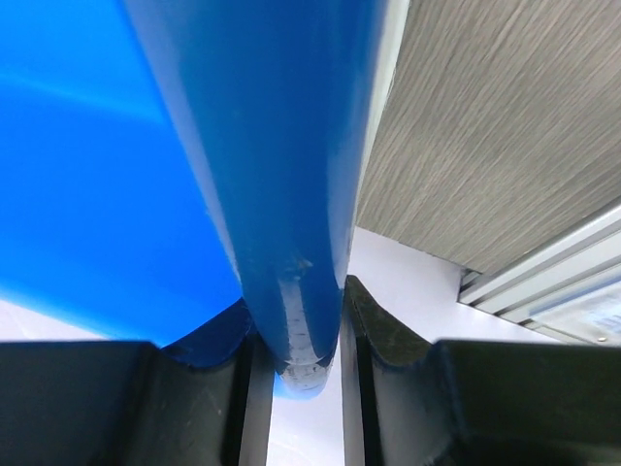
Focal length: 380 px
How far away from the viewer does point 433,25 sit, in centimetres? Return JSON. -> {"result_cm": 18.4}
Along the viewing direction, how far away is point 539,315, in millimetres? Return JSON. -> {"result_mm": 382}
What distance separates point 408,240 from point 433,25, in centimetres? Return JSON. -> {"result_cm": 19.9}
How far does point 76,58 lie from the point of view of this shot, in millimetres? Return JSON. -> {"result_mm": 197}
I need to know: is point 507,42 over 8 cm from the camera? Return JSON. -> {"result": true}
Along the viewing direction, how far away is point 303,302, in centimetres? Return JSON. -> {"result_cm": 7.1}
